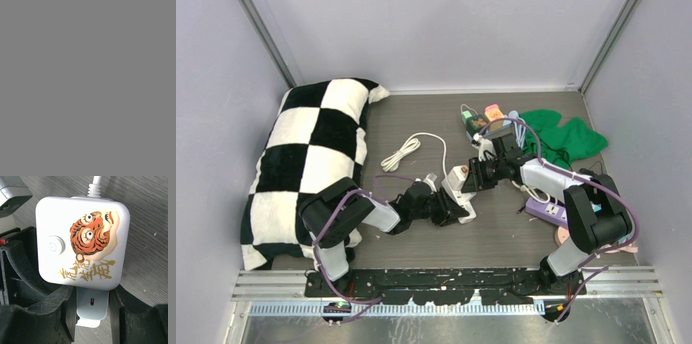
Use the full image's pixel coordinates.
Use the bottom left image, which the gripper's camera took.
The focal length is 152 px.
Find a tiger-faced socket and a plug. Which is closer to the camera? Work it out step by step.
Tiger-faced socket: pixel (83, 243), depth: about 8.8 cm
Plug: pixel (91, 312), depth: about 12.6 cm
Compare the depths: 8.8 < 12.6
Closer to the camera: tiger-faced socket
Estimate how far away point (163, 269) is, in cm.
16.1
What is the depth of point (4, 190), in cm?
12.5
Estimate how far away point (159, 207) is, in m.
0.148
